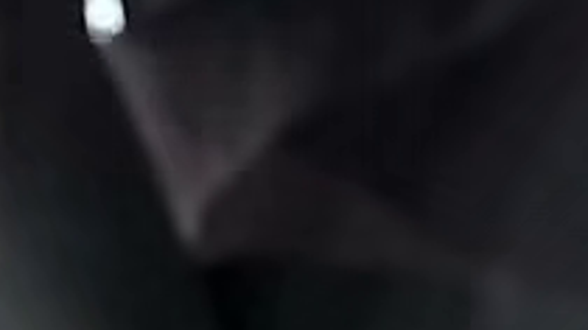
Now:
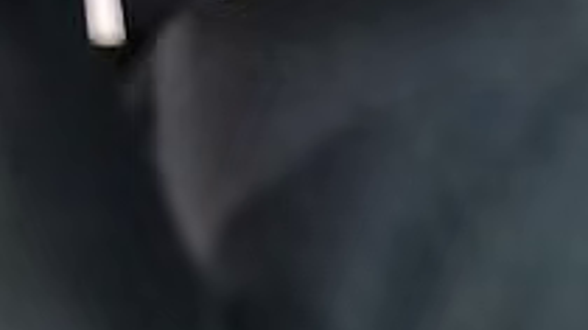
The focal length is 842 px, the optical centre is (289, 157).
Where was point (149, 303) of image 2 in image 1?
on the gripper
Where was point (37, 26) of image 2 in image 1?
on the gripper
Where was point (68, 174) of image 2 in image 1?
on the gripper
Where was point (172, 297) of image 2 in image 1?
on the gripper
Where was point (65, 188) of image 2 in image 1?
on the gripper
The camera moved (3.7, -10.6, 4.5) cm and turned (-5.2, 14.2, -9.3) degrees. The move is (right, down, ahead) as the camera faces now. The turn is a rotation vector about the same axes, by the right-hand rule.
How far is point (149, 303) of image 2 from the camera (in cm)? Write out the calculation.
Match in image 1: it moves with the camera, so can't triangulate
Estimated depth ≈ 7.0 cm
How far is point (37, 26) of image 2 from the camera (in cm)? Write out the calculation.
Match in image 1: it moves with the camera, so can't triangulate
Estimated depth ≈ 6.1 cm
